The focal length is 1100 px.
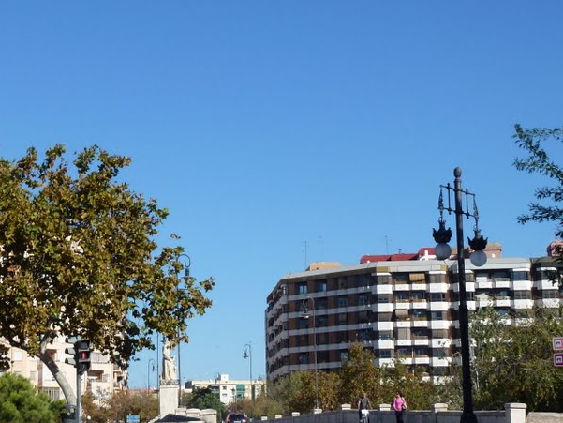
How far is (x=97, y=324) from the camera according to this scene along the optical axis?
29182 millimetres

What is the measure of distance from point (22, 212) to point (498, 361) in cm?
3300

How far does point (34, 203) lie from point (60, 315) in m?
3.11

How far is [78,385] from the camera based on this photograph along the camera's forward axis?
27.2 metres

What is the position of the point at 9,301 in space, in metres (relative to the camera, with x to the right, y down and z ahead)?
(-6.93, 2.29, 27.87)

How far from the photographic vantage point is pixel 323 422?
223ft

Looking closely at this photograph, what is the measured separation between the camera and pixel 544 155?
2318 cm

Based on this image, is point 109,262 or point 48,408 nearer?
point 109,262

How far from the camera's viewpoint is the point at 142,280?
2999cm

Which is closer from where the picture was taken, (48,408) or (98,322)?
(98,322)

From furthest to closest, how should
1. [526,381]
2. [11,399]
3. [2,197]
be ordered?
[526,381] > [11,399] > [2,197]

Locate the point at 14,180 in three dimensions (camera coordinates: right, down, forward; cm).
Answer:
(-714, -83, 2924)

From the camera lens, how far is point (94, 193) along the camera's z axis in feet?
97.0

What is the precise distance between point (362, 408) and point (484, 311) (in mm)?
21296

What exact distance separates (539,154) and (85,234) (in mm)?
12247

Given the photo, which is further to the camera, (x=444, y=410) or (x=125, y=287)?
(x=444, y=410)

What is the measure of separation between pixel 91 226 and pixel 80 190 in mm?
1117

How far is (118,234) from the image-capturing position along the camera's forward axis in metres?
30.2

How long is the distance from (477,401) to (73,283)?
33836 mm

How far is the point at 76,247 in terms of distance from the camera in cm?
3025

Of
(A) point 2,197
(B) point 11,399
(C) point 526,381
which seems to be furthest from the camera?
(C) point 526,381

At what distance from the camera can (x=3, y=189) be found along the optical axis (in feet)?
93.5

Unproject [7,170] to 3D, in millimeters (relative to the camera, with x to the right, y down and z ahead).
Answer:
(-7434, -1116, 29625)
